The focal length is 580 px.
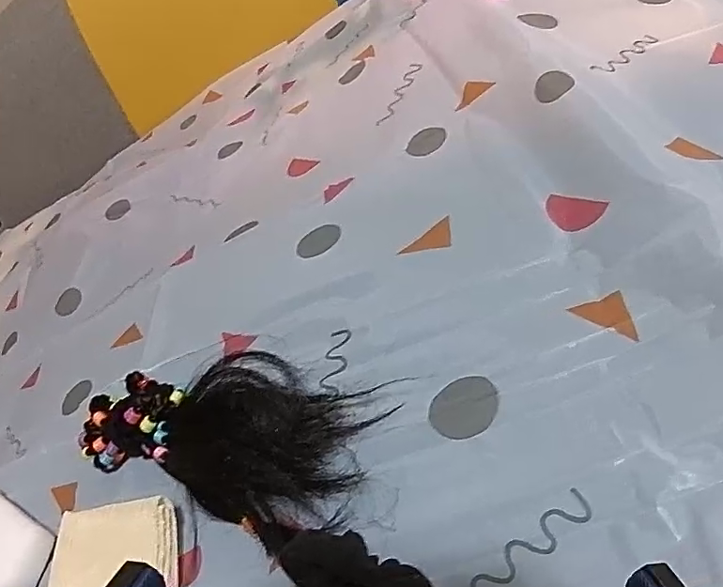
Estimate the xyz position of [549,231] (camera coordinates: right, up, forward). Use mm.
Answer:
(93, 33, 278)

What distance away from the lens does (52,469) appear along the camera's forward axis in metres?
0.322

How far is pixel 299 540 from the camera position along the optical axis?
0.178 m

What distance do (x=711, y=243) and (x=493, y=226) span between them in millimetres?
115

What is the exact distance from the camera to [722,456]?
0.542 ft

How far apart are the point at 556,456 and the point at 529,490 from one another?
0.65 inches

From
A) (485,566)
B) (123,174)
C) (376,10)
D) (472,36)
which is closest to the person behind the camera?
(485,566)

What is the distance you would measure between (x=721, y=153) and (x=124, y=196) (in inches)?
22.10

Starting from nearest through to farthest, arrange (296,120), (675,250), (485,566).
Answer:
(485,566), (675,250), (296,120)

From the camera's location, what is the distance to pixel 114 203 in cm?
59.3

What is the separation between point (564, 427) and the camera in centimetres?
20.4

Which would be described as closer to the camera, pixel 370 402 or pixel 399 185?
pixel 370 402

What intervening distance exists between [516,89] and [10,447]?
43.4 centimetres

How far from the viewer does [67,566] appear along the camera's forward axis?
9.41 inches

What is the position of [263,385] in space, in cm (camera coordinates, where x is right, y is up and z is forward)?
(-4.1, -3.8, 23.9)

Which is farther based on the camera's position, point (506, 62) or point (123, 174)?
point (123, 174)

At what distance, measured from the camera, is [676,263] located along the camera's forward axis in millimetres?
224

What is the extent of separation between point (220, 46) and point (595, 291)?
760 mm

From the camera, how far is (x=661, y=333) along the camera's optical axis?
210 millimetres

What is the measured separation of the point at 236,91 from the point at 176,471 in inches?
24.67

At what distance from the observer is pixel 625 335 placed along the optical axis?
218 mm

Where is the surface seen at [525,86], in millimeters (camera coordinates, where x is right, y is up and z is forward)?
(101, 135, 342)

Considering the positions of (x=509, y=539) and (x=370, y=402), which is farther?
(x=370, y=402)
